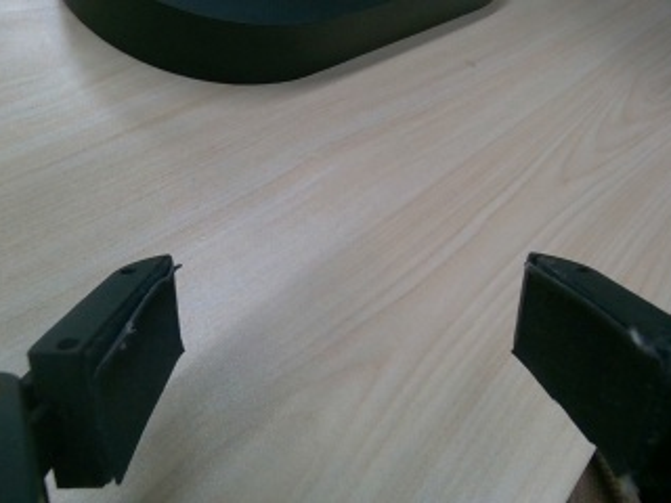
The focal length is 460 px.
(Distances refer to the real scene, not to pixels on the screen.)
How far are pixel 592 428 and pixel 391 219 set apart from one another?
11.4cm

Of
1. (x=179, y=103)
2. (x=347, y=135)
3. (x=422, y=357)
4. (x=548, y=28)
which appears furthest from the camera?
(x=548, y=28)

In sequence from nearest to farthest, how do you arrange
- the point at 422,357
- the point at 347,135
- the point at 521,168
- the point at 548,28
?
1. the point at 422,357
2. the point at 347,135
3. the point at 521,168
4. the point at 548,28

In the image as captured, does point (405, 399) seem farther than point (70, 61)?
No

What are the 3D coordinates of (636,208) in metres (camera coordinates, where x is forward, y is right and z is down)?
(0.235, 0.149, -0.021)

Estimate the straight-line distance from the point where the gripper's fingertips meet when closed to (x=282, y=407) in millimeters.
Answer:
47

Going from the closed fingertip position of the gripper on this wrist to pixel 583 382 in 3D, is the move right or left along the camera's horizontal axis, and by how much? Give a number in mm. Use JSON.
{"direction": "right", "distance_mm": 41}

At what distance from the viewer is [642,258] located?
21.7cm

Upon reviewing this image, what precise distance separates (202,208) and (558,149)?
0.606 ft

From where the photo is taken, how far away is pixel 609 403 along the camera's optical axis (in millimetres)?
75

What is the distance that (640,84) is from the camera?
30.3cm

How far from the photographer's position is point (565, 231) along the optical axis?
210 millimetres

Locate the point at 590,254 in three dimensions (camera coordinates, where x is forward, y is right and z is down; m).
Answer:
(0.208, 0.112, 0.001)

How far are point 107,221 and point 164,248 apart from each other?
21mm

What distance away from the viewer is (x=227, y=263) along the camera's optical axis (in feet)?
0.494

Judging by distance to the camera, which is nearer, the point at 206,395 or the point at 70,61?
the point at 206,395

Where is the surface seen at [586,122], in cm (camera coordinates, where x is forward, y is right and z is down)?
(26.1, 13.8, -7.2)

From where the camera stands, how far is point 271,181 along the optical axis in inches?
6.82

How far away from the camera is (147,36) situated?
0.559 feet

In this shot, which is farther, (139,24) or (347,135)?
(347,135)

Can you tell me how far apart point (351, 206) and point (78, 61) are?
121 millimetres

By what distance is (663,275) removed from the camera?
0.216 metres

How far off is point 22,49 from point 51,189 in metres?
0.067

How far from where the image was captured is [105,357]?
0.066 m

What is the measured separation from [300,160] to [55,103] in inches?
3.66

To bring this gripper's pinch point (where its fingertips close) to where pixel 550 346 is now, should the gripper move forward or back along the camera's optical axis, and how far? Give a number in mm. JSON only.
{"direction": "back", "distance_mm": 26}

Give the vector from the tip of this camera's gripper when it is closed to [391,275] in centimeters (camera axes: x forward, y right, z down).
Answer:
(5.5, 1.8, 0.1)
